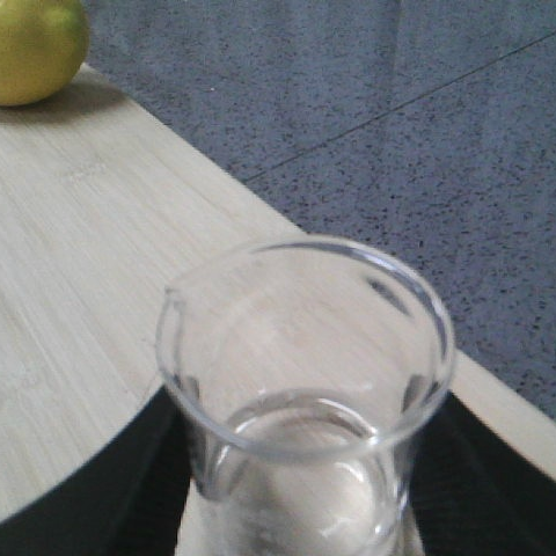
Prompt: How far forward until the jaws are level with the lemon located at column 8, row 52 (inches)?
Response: 6.7

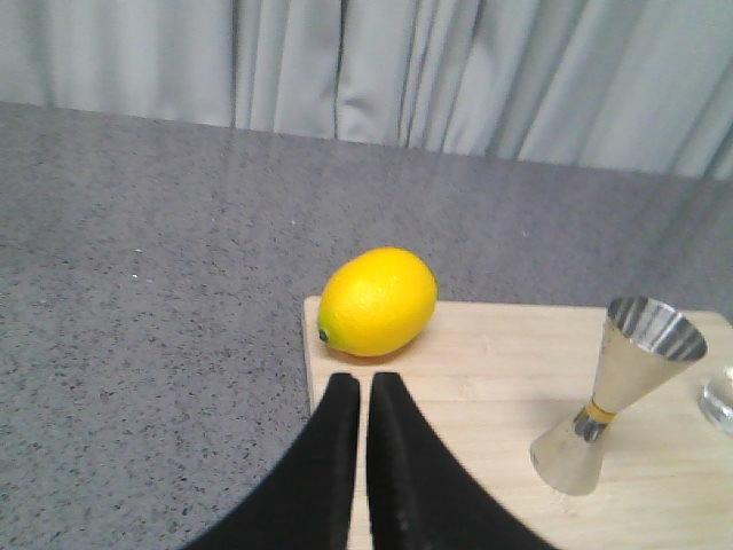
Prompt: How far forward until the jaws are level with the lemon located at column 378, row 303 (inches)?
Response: 8.4

